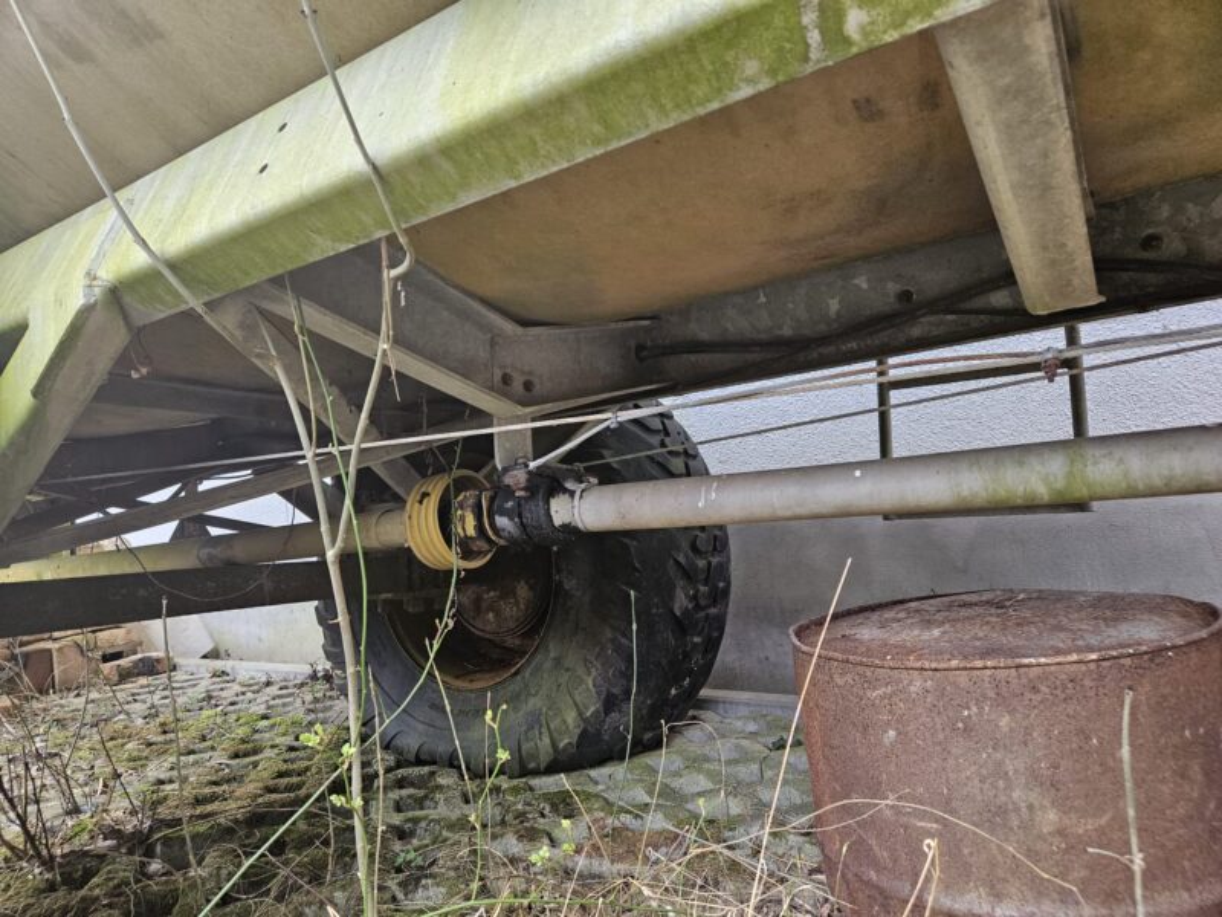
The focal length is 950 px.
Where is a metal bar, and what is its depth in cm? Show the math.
Position in the image: (419, 323)
Endpoints: (242, 292), (520, 408)
Size in pixels = √((520 - 242)² + (408 - 292)²) = 301 px
Physical size ≈ 55.1 cm
Distance from the camera = focal length × physical size / size in pixels = 950 × 55.1 / 301 = 173.9 cm
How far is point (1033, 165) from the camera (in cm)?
108.4
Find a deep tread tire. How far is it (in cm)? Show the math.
Position in the image: (582, 638)
Endpoints: (414, 760), (723, 528)
Size in pixels = √((723 - 414)² + (760 - 528)²) = 386 px
Physical size ≈ 92.1 cm
Distance from the camera = focal length × physical size / size in pixels = 950 × 92.1 / 386 = 226.7 cm
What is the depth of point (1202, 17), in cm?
115.1
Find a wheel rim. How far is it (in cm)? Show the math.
Position in the image: (478, 619)
Endpoints: (405, 651), (553, 586)
Size in pixels = √((553 - 405)² + (651 - 586)²) = 162 px
Physical size ≈ 43.9 cm
Distance from the camera = focal length × physical size / size in pixels = 950 × 43.9 / 162 = 257.4 cm
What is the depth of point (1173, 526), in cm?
244.2
